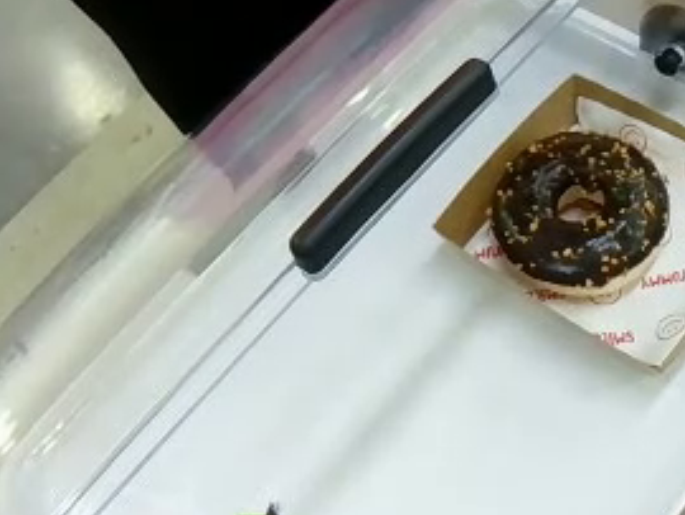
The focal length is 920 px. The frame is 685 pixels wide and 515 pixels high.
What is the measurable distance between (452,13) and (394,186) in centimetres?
8.2

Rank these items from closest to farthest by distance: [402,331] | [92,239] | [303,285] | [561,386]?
[303,285] < [92,239] < [561,386] < [402,331]

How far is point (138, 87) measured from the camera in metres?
2.008

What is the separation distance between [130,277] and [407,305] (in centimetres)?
20.0

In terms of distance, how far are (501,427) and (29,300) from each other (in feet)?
0.760

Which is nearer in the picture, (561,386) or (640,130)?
(561,386)

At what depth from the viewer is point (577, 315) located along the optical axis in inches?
17.86

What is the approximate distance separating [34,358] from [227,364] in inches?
3.20

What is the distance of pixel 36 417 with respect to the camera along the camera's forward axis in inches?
12.16

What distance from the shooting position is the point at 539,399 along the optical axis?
44.5cm

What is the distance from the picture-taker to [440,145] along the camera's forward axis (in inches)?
11.99

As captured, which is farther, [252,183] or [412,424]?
[412,424]

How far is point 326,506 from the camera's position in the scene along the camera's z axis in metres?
0.447

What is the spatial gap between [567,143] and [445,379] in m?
0.143

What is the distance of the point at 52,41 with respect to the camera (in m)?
2.176

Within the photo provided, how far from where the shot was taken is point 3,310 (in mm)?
1766

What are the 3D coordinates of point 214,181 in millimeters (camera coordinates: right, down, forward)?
(-47, -27, 334)

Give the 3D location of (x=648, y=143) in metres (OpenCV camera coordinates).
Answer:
(0.167, -0.063, 0.481)

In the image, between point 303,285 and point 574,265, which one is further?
point 574,265

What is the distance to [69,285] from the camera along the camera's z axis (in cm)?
34.2

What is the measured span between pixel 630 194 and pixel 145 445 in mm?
286

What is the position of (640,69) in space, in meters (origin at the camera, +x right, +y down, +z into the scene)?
(0.172, -0.111, 0.508)

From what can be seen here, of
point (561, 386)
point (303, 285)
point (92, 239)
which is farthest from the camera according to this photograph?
point (561, 386)
